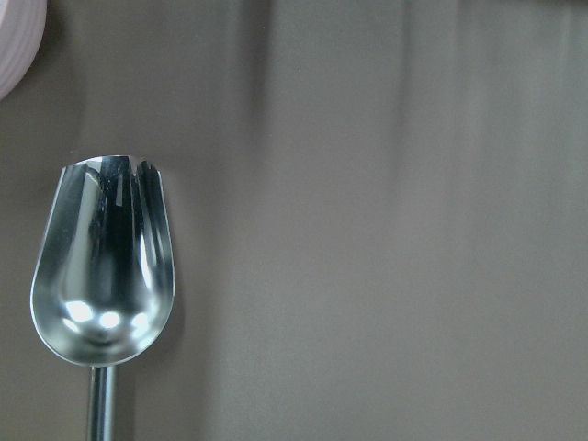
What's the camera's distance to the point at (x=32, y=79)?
31.9 centimeters

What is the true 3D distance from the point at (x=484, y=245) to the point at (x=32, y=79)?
37.1 centimeters

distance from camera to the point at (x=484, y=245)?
33.7 centimeters

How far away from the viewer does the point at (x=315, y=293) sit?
33.6 centimeters

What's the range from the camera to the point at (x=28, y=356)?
33.2 centimeters

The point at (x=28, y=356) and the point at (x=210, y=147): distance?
21.8 centimeters

